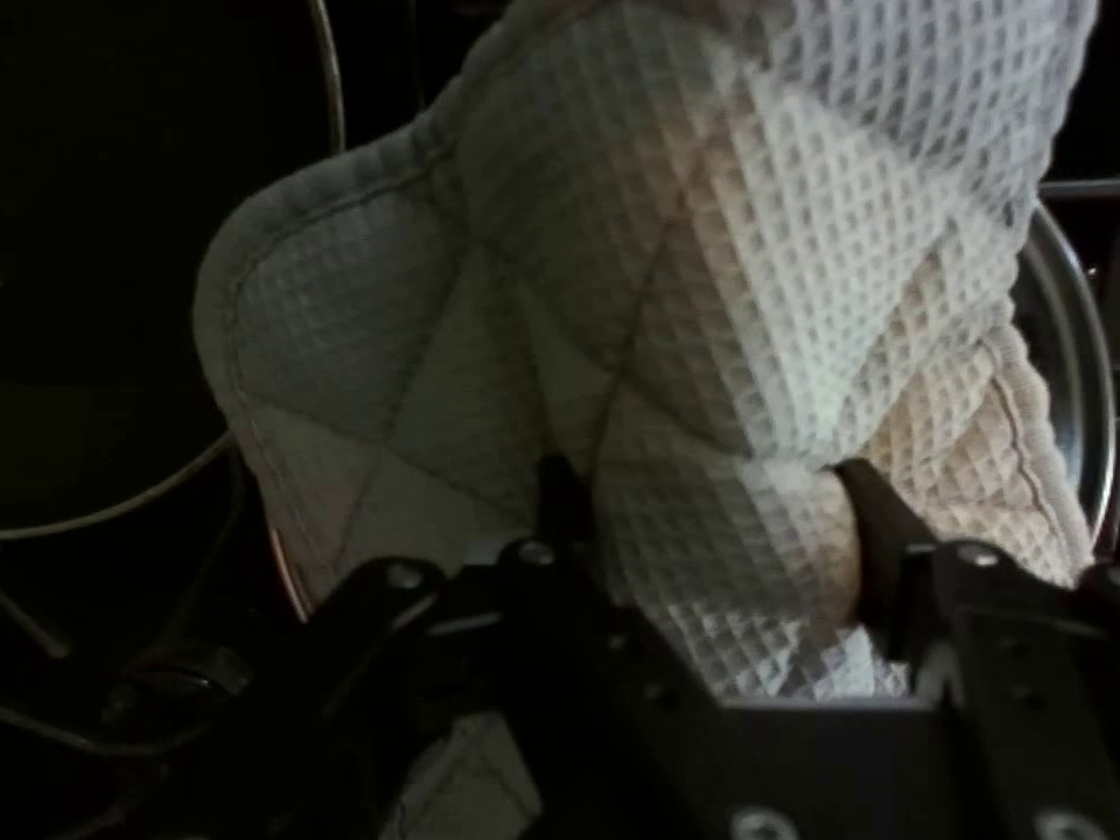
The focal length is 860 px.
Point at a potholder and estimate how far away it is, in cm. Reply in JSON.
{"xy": [490, 385], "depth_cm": 15.3}
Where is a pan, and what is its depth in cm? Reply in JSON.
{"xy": [25, 305], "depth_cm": 24.1}
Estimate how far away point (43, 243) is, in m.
0.236
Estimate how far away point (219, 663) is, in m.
0.324
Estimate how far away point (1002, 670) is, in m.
0.093
